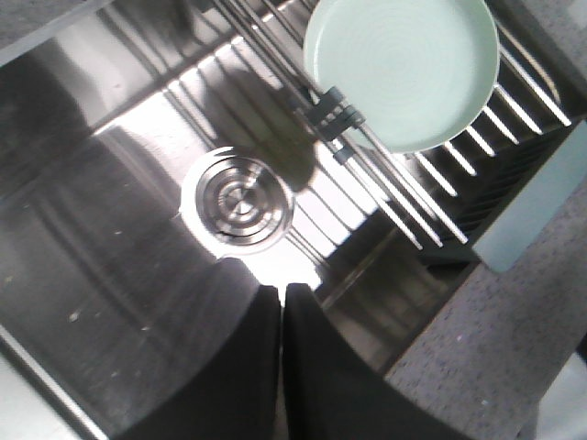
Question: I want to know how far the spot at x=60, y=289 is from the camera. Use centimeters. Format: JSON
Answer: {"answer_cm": 46.9}

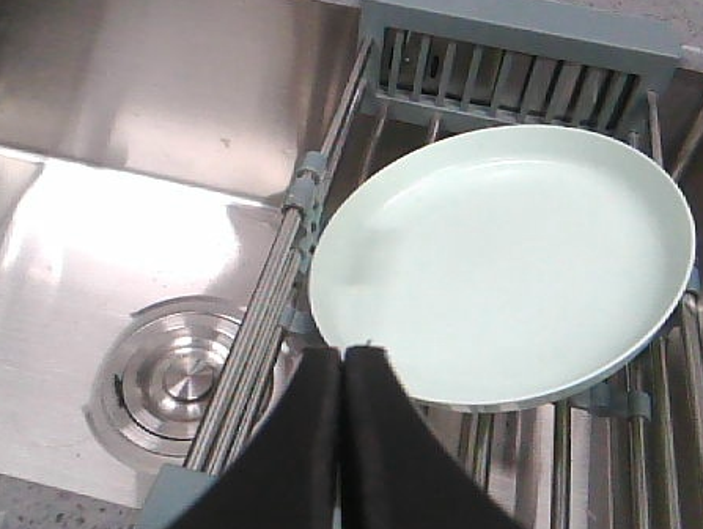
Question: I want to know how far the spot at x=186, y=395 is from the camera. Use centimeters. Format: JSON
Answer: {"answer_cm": 51.5}

